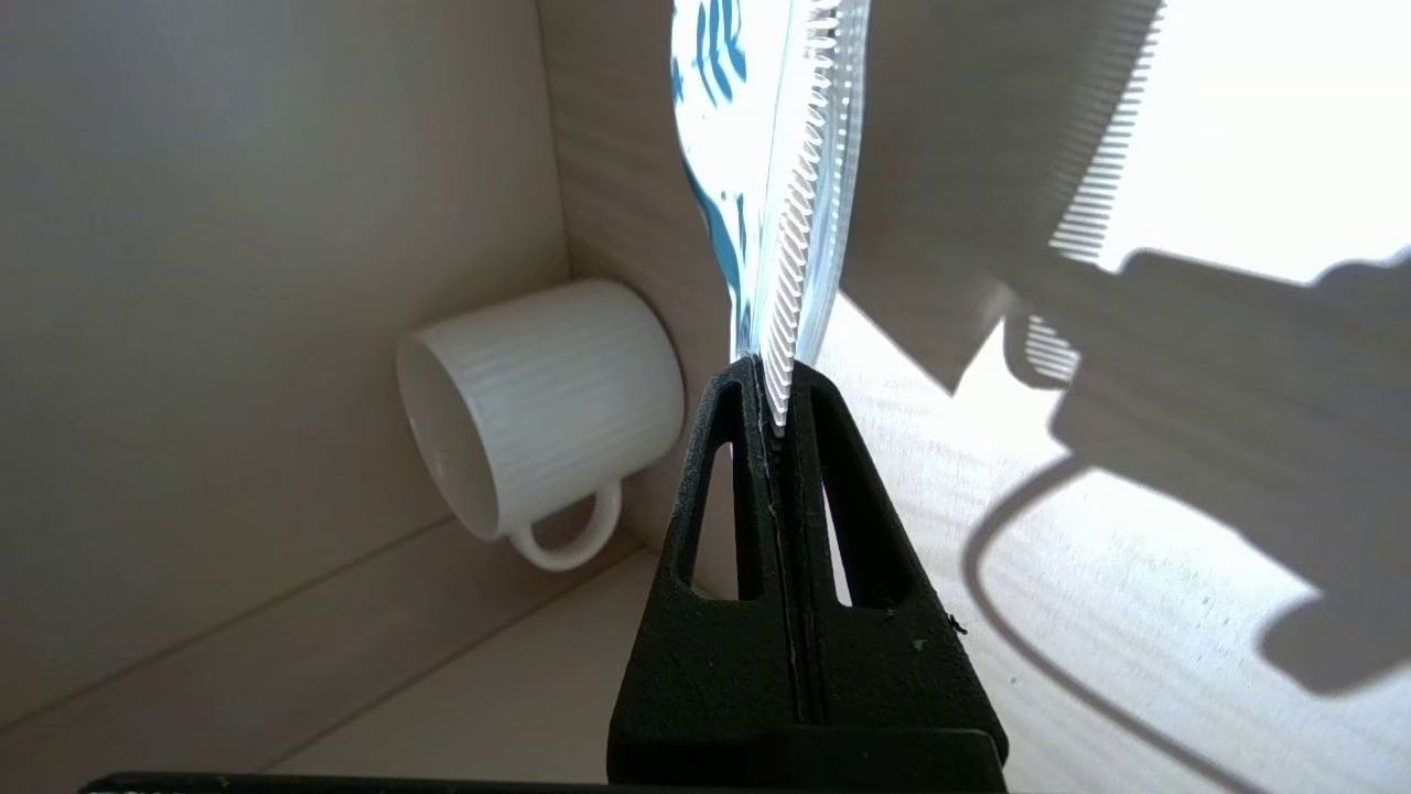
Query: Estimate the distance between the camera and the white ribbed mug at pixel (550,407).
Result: approximately 28.0 cm
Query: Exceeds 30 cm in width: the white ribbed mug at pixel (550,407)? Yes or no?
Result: no
